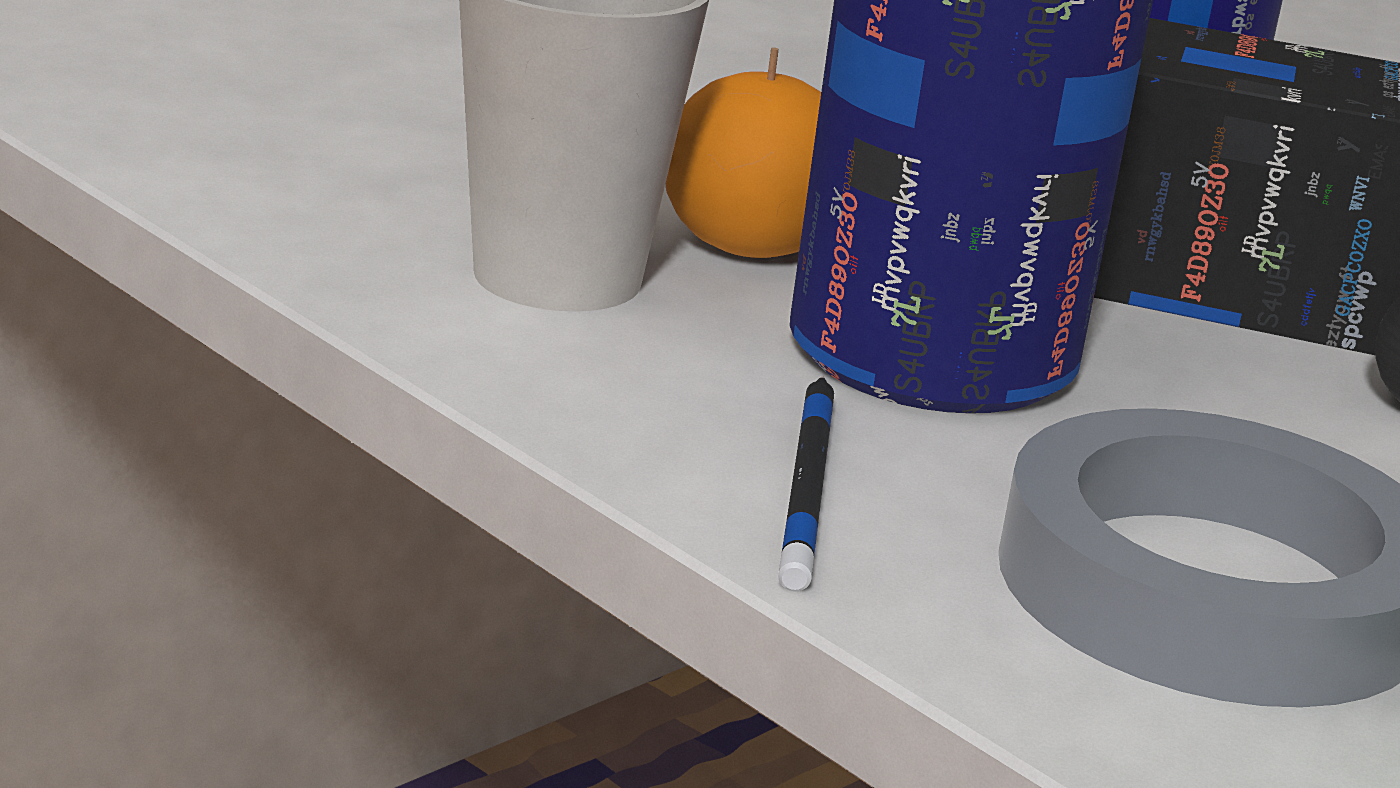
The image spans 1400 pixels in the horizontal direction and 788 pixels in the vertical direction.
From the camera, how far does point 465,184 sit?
77.8 cm

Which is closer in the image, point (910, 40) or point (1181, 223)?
point (910, 40)

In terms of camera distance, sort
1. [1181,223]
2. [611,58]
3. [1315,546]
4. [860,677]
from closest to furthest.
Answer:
[860,677] < [1315,546] < [611,58] < [1181,223]

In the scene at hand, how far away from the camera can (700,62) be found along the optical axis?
36.82 inches

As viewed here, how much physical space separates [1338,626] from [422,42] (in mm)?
511

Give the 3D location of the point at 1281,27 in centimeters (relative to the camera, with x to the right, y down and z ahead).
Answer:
(27.8, -17.5, 109.0)

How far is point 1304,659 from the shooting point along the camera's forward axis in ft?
1.719

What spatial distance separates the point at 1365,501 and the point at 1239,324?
0.167 metres

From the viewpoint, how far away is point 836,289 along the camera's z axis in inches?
25.61

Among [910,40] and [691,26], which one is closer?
[910,40]

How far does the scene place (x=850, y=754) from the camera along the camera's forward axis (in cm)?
53.4

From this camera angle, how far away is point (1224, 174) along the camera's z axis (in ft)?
2.360

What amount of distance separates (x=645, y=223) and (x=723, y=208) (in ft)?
0.122

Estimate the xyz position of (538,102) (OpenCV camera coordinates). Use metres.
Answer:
(-0.046, -0.084, 0.655)

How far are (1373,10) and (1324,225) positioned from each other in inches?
18.39

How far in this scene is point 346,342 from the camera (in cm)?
65.3

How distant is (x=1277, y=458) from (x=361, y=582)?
2.934 feet

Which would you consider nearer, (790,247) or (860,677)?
(860,677)

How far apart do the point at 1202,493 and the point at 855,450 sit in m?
0.094

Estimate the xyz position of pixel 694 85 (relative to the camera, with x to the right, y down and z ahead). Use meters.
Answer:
(-0.002, -0.123, 0.906)

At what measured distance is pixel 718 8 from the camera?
1.011m

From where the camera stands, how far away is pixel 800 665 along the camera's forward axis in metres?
0.540

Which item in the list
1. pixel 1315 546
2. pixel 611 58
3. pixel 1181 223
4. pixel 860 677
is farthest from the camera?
pixel 1181 223
